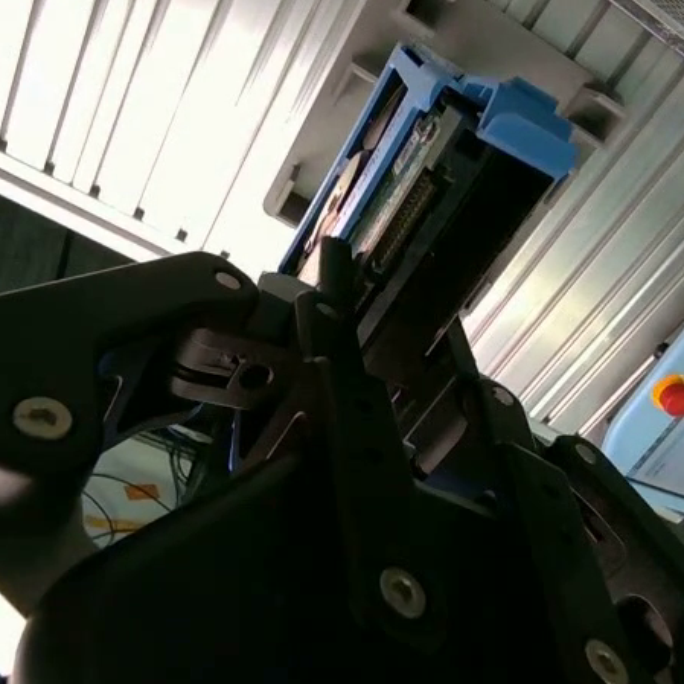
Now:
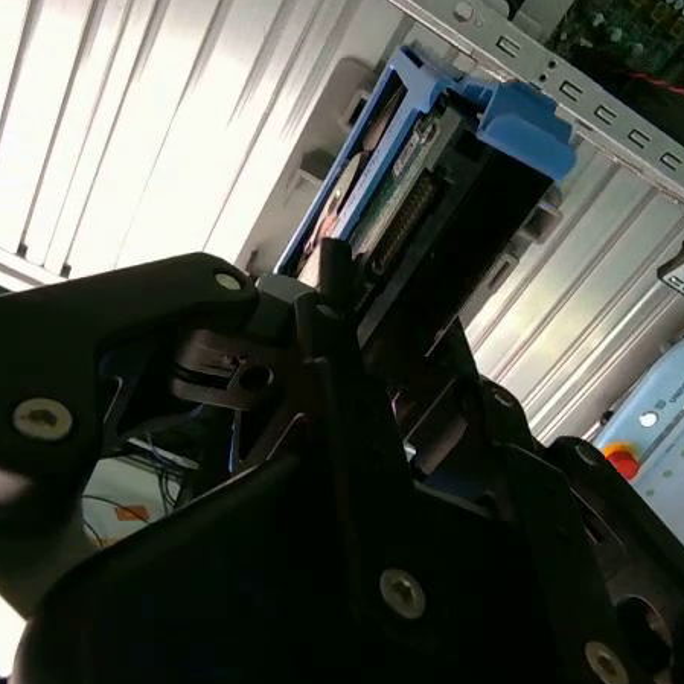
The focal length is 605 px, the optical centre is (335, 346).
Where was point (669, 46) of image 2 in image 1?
out of view
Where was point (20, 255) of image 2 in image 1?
[47, 172]
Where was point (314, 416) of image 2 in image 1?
on the gripper
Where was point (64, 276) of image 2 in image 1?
[93, 200]
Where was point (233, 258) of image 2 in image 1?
[273, 174]
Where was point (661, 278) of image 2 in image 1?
out of view
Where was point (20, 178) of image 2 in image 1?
[49, 86]
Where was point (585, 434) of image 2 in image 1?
[634, 375]
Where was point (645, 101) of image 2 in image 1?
out of view
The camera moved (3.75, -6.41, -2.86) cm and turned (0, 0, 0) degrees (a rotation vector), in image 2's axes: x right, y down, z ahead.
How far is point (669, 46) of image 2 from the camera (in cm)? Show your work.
Same point in image 1: out of view, so can't triangulate
Depth ≈ 41.4 cm
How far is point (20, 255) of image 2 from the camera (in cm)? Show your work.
Same point in image 1: (47, 172)
Lens distortion: small
Corrected for the turn = (47, 172) rotated by (0, 0, 0) degrees = (47, 172)
Parallax in y = 172 − 255 = -83 px
Pixels from centre = 172 − 346 = -174 px
Depth = (focal length × move down − pixels from centre × move ahead) / parallax = (605 × (-6.41) − (-174) × (-2.86)) / (-83) = (-3878.05 − 497.64) / (-83) = -4375.69 / (-83) = 52.7 cm
